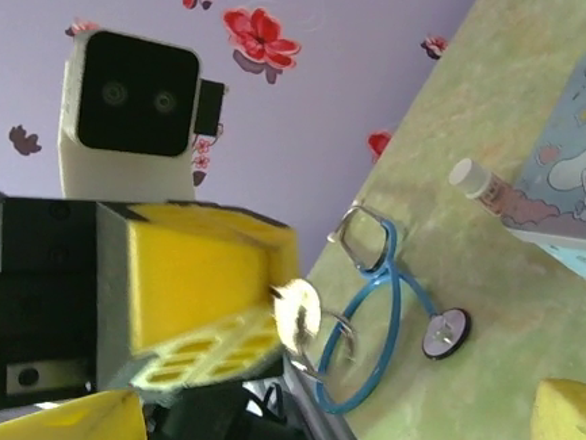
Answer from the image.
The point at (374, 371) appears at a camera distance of 46 cm.
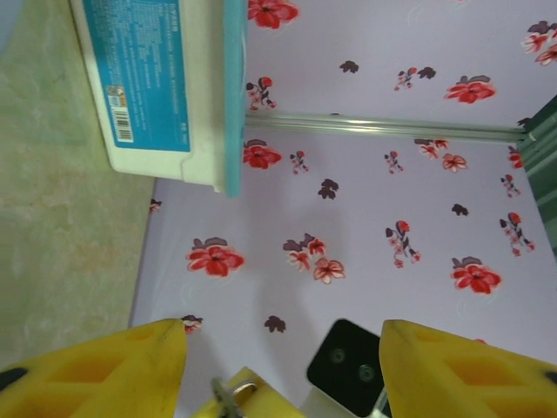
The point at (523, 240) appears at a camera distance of 81 cm.
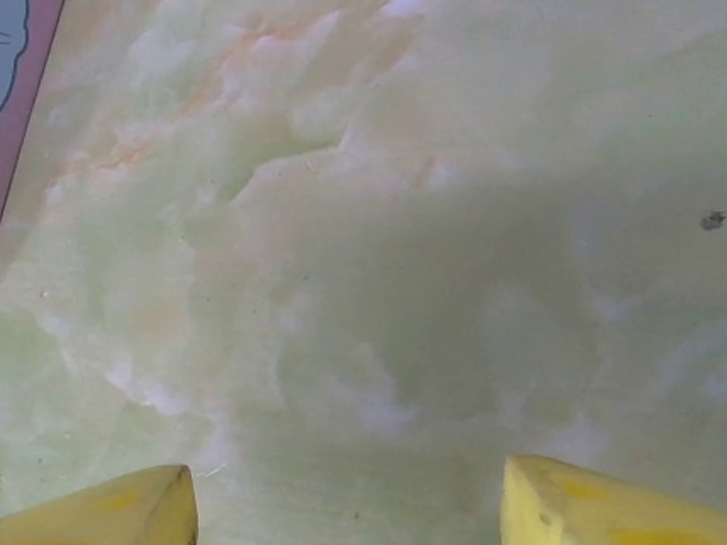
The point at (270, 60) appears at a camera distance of 14 cm.
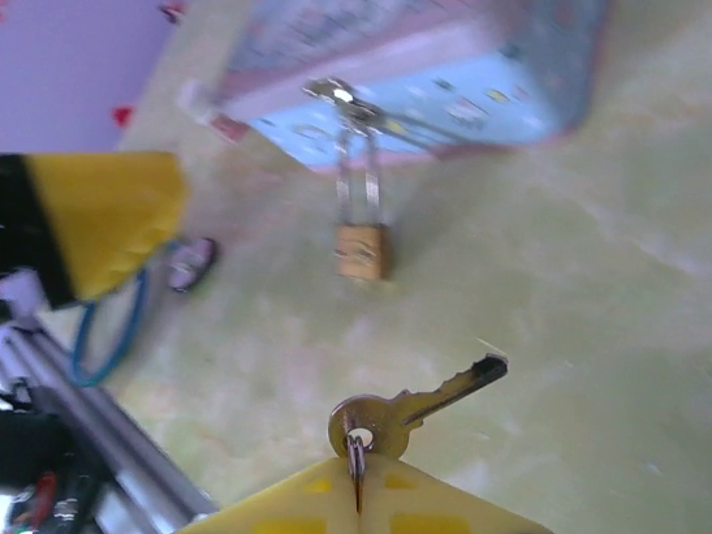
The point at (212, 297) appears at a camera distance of 34 cm.
